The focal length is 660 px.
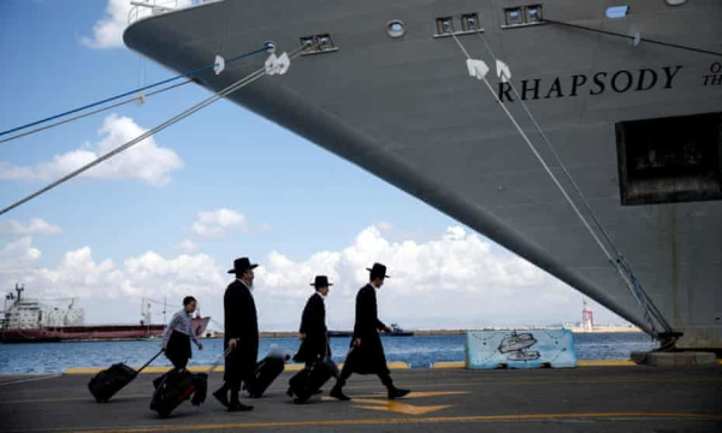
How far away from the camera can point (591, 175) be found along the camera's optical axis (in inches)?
446

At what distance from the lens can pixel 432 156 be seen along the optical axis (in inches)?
472

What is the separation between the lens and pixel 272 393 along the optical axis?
9.84m

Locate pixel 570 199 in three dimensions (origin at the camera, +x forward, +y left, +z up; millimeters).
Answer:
(11375, -3602, 299)

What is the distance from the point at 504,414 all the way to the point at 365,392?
3211mm

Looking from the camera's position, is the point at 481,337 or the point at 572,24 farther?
the point at 481,337

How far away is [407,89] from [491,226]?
3.02 m

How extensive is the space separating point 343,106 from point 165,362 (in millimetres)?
53396

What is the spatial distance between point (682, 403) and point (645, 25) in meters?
5.76

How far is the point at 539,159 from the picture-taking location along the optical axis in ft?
35.9

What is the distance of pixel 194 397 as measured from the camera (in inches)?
317

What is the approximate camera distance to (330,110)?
477 inches

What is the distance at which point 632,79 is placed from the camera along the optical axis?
34.5ft

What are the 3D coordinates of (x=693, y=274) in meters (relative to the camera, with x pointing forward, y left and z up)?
(11.53, -5.79, -1.01)

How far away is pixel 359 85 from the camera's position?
456 inches

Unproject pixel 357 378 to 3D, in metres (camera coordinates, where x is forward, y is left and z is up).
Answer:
(12.63, 0.06, -3.08)

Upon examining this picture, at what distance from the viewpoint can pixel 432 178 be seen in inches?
481

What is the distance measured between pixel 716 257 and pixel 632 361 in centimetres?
334

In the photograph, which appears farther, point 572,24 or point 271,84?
point 271,84

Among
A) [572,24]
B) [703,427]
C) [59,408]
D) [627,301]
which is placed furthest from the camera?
[627,301]

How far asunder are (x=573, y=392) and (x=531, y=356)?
508 centimetres

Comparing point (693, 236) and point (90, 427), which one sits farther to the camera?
point (693, 236)

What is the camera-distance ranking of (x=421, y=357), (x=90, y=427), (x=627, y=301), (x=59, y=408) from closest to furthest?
1. (x=90, y=427)
2. (x=59, y=408)
3. (x=627, y=301)
4. (x=421, y=357)
